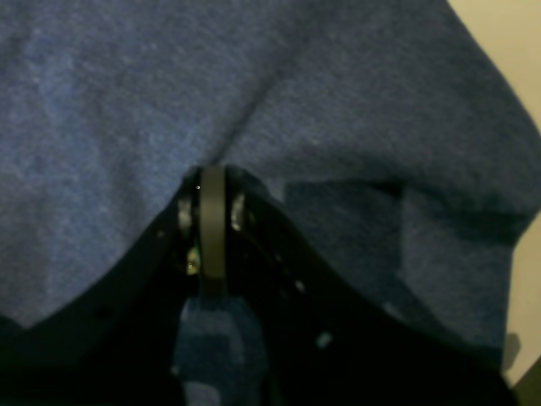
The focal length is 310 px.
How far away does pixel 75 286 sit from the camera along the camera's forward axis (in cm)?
13.4

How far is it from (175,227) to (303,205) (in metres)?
0.069

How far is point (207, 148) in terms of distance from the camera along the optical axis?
5.12 inches

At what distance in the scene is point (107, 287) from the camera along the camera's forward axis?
0.060m

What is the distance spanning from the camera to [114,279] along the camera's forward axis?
0.062m

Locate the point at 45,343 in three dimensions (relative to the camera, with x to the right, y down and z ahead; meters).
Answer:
(-0.036, 0.023, 0.046)

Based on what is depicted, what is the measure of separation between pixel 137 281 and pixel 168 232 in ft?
0.063

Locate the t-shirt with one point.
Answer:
(47,113)

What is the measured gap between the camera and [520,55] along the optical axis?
0.429 feet

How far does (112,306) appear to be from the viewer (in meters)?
0.055

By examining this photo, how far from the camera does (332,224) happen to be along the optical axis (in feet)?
0.454

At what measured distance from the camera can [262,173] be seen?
5.29 inches

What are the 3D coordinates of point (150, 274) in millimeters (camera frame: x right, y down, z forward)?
(-26, 16, 65)
